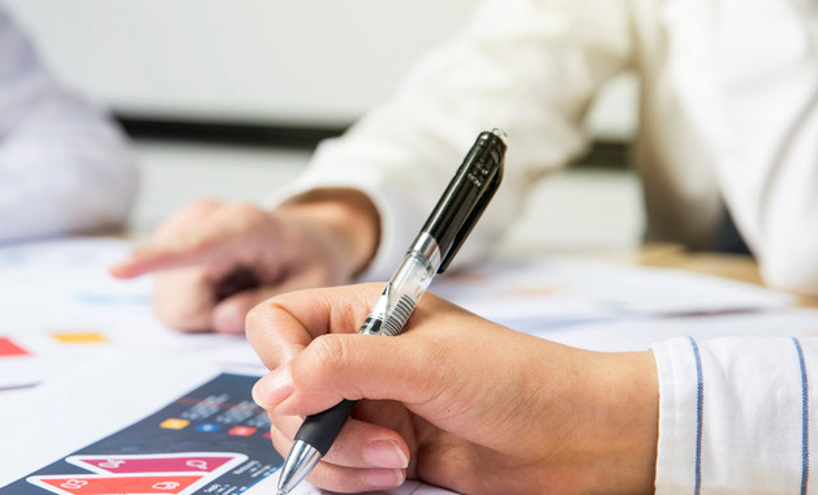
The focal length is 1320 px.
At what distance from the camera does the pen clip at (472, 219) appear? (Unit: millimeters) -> about 431 millimeters
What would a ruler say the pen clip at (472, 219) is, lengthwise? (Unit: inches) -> about 1.6 inches
